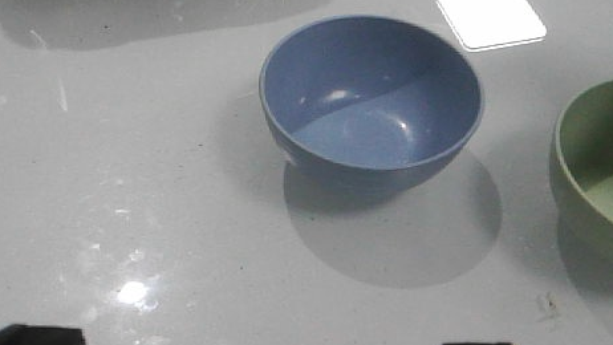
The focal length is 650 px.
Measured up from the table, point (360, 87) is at 15 mm.
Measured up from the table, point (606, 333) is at 0 mm.
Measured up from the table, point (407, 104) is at 15 mm.
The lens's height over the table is 324 mm.
